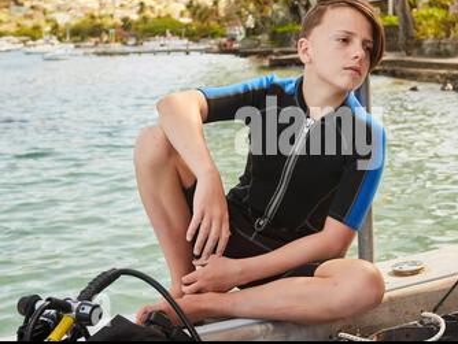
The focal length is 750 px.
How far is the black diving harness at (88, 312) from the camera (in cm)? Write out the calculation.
Edges: (16, 336), (199, 336)
True size ~ 27.9 cm
Size in pixels = 199 - 16 = 183 px
Distance = focal length * true size / size in pixels = 750 * 27.9 / 183 = 114.3 cm
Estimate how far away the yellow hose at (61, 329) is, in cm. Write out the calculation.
Edges: (71, 315), (51, 341)
True size ~ 4.8 cm
Size in pixels = sqrt((71 - 51)**2 + (341 - 315)**2) = 33 px
Distance = focal length * true size / size in pixels = 750 * 4.8 / 33 = 109.1 cm
